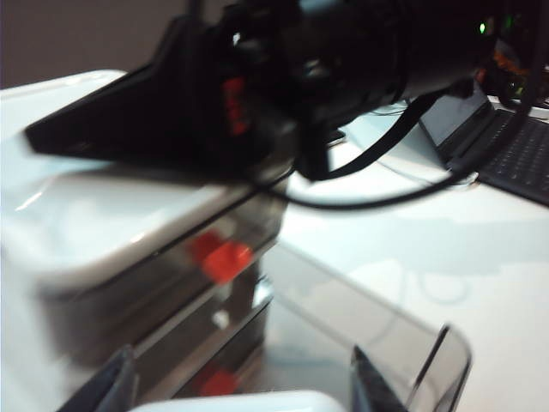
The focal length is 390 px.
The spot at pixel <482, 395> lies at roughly 26.5 cm from the camera.
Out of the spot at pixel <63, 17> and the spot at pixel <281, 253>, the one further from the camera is the spot at pixel <63, 17>.
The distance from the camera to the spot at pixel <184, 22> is 15.2 cm.
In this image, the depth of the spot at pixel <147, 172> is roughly 16.4 cm.
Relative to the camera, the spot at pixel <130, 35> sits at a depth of 55.4 cm.
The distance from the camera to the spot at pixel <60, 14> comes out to 47.2 cm.
